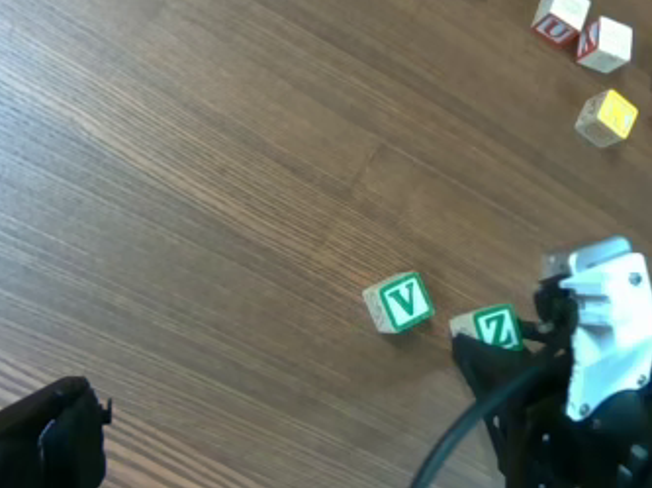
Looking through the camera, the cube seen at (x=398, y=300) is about 392 mm away.
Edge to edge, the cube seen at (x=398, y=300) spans 36 mm.
